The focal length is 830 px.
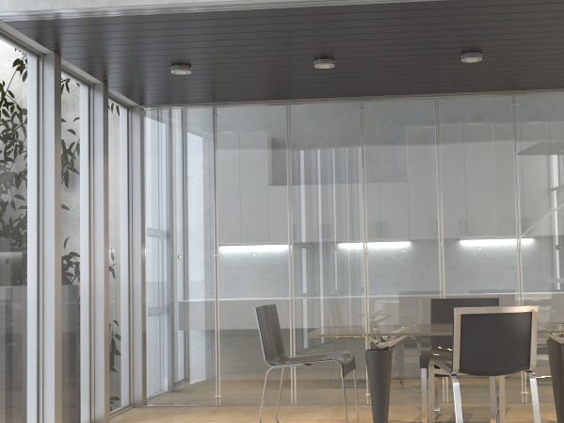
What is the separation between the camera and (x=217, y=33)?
17.8ft

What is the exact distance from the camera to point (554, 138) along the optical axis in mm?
7136

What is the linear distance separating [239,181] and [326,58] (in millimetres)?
1832

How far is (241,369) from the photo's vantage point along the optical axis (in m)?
7.40

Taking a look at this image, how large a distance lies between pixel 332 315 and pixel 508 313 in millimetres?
2546

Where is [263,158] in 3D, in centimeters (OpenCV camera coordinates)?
(-17, -47, 753)

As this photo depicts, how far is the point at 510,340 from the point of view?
4.99 metres

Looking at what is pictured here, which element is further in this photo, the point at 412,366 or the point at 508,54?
the point at 412,366

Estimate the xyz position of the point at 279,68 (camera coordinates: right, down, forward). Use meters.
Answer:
(-0.02, -1.08, 6.33)

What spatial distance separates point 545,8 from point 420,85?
2071 millimetres

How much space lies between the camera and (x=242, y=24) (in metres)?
5.22

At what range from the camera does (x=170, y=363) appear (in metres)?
7.52

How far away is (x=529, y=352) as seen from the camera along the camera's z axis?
503 cm

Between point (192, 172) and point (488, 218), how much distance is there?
2662 millimetres

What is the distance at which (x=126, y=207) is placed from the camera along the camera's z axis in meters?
7.61

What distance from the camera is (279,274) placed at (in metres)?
7.44

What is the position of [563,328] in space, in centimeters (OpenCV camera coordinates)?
(189, 78, 547)

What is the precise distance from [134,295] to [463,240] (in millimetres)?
2975

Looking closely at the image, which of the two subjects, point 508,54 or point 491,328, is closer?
point 491,328

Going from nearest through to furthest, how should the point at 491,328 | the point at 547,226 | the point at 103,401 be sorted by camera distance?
the point at 491,328
the point at 103,401
the point at 547,226

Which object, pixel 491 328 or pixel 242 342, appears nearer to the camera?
pixel 491 328

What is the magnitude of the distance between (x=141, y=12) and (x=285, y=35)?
98 centimetres

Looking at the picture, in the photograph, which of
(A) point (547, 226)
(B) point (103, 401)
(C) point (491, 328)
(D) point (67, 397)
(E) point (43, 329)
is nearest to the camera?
(C) point (491, 328)
